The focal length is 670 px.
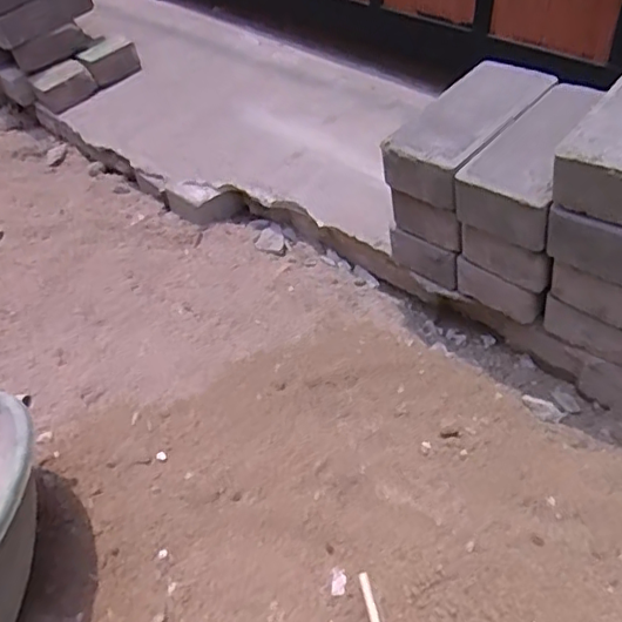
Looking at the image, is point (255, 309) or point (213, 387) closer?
point (213, 387)

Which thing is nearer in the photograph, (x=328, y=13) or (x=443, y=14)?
(x=443, y=14)

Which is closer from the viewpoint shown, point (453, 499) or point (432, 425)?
point (453, 499)

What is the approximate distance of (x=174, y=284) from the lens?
0.973 metres

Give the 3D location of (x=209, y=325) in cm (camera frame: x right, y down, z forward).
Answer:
(-13.9, 2.0, 91.4)

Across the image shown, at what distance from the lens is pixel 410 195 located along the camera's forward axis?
76.0cm

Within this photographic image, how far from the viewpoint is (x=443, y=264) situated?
2.637 ft

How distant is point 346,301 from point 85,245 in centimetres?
44.3

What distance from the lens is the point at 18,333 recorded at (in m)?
0.912

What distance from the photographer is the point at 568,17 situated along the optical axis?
2.933 ft

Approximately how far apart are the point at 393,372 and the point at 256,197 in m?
0.389

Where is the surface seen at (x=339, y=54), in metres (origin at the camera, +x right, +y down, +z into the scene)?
(0.055, -0.494, 1.283)

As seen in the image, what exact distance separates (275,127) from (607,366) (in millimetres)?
671

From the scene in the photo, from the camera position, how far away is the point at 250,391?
817mm

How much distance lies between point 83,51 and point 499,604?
3.923 feet

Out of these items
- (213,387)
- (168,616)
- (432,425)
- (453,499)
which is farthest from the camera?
(213,387)

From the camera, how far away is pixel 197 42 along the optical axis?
135.1 centimetres

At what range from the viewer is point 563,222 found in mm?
632

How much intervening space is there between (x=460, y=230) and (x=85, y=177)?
75.2 centimetres

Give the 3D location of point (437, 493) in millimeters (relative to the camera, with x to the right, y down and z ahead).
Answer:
(132, 190, 695)

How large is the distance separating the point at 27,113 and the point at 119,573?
1059 millimetres

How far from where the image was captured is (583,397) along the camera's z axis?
76.3 centimetres

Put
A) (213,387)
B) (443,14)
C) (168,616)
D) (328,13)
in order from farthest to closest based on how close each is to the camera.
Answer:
1. (328,13)
2. (443,14)
3. (213,387)
4. (168,616)
